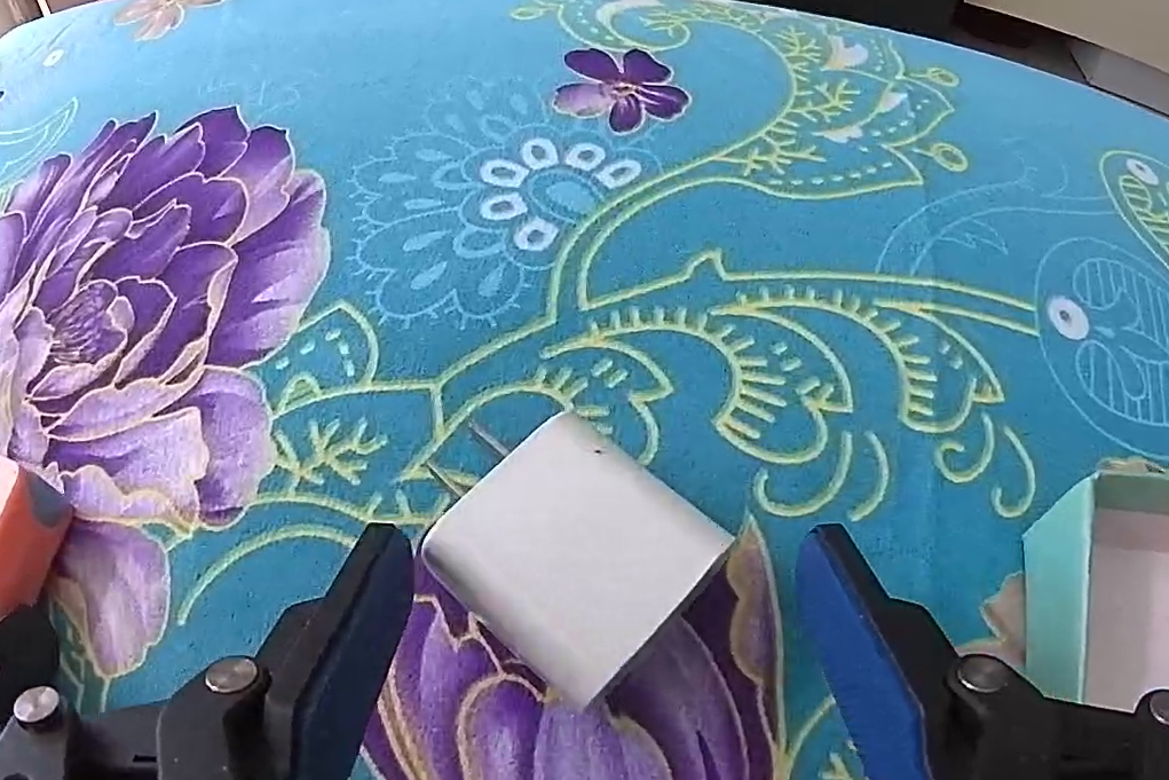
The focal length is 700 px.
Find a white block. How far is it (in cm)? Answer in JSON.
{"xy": [574, 551], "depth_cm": 11.7}
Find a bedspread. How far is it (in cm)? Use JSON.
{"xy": [230, 257], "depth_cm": 18.4}
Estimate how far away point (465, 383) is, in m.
0.160
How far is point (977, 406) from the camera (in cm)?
15.6
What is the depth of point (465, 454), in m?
0.151
